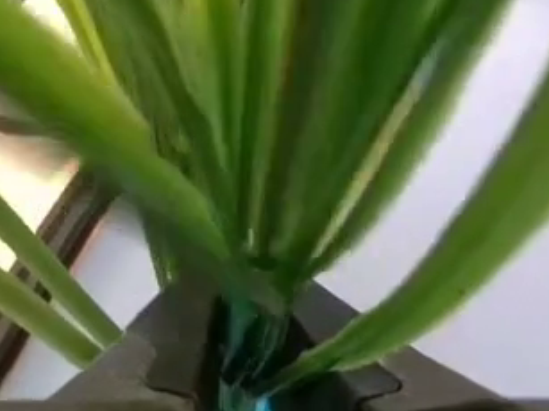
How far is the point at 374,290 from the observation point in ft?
0.938

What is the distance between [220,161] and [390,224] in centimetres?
23.4

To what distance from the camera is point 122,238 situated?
1.004 ft

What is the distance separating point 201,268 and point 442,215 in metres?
0.247

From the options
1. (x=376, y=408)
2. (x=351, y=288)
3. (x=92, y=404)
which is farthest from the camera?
(x=351, y=288)

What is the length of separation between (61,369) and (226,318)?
20.4cm

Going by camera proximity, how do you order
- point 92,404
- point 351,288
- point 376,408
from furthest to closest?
point 351,288 → point 376,408 → point 92,404

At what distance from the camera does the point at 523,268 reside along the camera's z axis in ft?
0.964

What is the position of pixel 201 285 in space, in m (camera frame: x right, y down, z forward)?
(-0.011, 0.012, 0.088)

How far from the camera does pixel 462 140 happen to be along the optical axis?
351 mm

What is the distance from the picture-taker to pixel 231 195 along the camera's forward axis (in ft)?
0.291

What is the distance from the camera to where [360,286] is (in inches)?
11.30

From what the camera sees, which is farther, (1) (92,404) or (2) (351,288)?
(2) (351,288)

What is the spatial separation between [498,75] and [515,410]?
38.3 centimetres

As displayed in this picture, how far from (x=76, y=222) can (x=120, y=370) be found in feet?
0.842

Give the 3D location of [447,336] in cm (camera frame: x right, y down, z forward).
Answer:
(7.5, 5.8, 27.1)

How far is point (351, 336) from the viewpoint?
0.239 ft

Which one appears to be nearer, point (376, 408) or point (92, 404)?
point (92, 404)

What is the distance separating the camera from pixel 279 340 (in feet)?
0.274

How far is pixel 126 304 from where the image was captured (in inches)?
11.04

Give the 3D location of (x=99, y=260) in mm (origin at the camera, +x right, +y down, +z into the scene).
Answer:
(-93, 29, 296)
